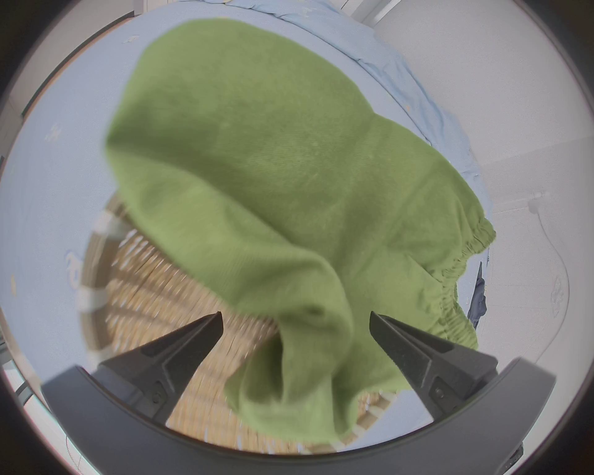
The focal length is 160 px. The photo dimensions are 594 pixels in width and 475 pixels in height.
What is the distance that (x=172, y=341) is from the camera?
5.0 cm

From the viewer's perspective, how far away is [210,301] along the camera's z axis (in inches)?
4.30

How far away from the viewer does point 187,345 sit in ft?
0.170

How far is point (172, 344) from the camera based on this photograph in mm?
49

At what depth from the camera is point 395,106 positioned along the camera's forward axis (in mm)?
294

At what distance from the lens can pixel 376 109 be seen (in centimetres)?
25.2

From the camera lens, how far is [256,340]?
0.397ft
